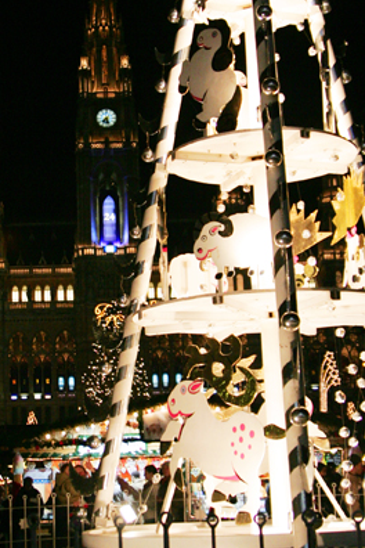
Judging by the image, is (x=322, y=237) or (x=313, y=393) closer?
(x=322, y=237)

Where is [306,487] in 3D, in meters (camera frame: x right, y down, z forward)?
(0.91, 1.57, 6.67)

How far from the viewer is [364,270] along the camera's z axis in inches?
333

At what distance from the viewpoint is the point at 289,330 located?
6917 mm

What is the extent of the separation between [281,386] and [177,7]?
3898mm

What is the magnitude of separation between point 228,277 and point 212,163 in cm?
112

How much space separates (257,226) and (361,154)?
51.3 inches

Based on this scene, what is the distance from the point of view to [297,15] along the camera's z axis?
28.6ft

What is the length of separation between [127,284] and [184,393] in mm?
1364

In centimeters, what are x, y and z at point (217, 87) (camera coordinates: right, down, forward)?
(32, -167, 797)

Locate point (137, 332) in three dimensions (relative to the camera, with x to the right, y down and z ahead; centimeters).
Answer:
(-42, 55, 831)

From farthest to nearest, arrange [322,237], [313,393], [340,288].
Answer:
[313,393], [322,237], [340,288]

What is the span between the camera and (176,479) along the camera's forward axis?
32.5 feet

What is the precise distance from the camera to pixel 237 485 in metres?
7.58

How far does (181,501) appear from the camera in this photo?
31.6 ft

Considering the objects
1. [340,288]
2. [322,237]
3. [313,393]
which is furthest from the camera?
[313,393]

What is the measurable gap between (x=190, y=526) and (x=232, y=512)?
0.84m

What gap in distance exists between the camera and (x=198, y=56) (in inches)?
317

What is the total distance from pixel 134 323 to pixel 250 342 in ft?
103

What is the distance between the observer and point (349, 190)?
837 centimetres

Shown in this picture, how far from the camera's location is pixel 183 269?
8.35 metres

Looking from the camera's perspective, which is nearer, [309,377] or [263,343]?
[263,343]

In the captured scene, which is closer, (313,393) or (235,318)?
(235,318)
